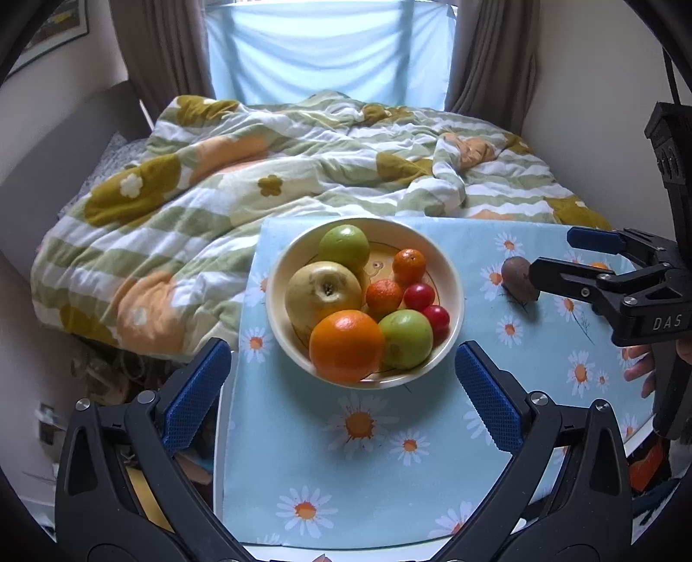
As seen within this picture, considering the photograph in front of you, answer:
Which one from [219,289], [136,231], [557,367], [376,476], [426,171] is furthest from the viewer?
[426,171]

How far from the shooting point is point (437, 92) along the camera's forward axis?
4.110 ft

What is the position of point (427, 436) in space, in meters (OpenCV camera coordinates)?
(0.077, 0.160, 0.200)

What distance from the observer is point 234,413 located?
0.21 meters

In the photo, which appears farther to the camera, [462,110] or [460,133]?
[462,110]

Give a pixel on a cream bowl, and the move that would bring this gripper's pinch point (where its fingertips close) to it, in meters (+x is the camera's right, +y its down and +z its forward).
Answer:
[450, 277], offset (0.114, -0.021, 0.141)

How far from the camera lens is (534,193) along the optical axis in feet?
2.31

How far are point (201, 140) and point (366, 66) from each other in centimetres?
96.0

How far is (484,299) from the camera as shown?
0.29 m

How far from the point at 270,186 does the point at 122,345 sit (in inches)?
23.39

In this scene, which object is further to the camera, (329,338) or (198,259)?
(198,259)

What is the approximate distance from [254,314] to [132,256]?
50.7 centimetres

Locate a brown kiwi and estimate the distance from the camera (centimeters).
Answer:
[517,279], 27.3 centimeters

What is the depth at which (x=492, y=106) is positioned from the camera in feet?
3.68

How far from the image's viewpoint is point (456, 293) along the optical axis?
257mm

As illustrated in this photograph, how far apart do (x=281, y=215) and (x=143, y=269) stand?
38.5cm

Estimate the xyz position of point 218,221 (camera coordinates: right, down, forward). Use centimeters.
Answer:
(-31.4, -10.8, 60.8)

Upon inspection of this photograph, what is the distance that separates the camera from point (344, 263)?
0.889 ft

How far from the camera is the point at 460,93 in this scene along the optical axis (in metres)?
1.12

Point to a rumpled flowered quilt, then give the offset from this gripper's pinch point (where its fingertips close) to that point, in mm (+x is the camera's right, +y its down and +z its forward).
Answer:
[268,182], offset (-199, -251, 529)
